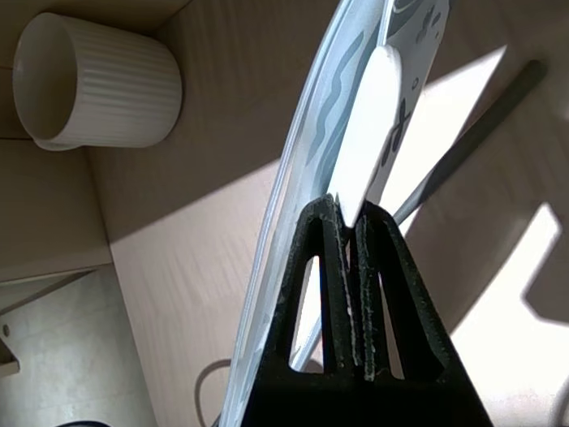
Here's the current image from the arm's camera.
distance camera to the ribbed white mug seen at column 97, row 93:
39.9 centimetres.
the spot at column 183, row 55 / the ribbed white mug seen at column 97, row 93 distance:
9.0 centimetres.
far object the spot at column 308, row 15 vs the spot at column 204, row 236:
The spot at column 204, row 236.
